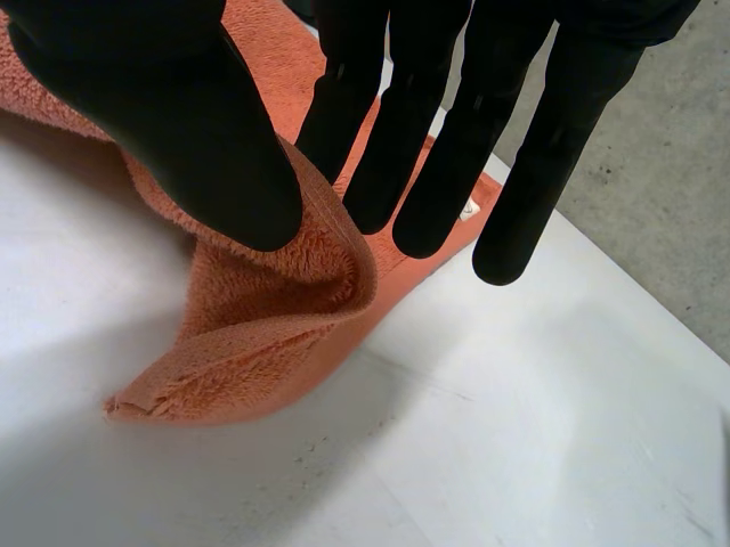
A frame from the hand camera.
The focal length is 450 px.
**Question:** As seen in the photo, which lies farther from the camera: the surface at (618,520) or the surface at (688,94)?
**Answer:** The surface at (688,94).

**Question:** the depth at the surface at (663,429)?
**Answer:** 30.0 centimetres.

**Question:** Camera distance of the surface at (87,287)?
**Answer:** 14.7 centimetres.

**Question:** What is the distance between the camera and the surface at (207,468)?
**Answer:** 12.8 centimetres.

